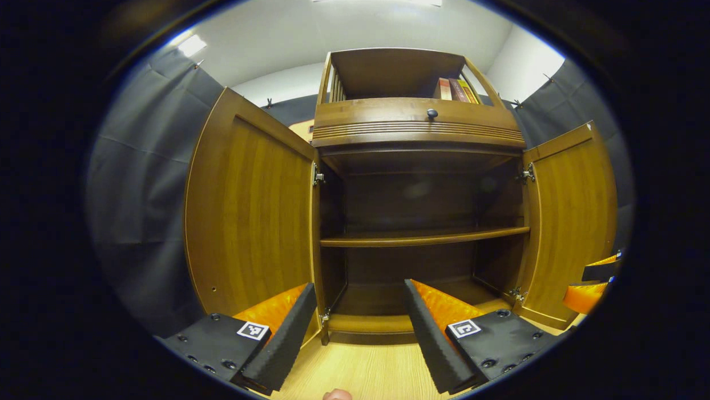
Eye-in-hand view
**Pixel (354, 182) or pixel (207, 217), farther from camera?**
Pixel (354, 182)

**Has pixel (299, 99) got more than 50 centimeters of space between it and the camera? (Y/N)**
Y

**How much further from the lens than pixel (298, 151) is pixel (498, 226)?**
12.7 centimeters

**distance camera pixel (361, 112)**
39.7 centimeters

**camera to pixel (304, 242) distance pls**
33.9 centimeters

**Estimate, in the real 3D scene, the distance from pixel (299, 99) to pixel (354, 182).**
88.0 centimeters

**How much is the distance from pixel (207, 217) to pixel (361, 112)?**
40.0 centimeters

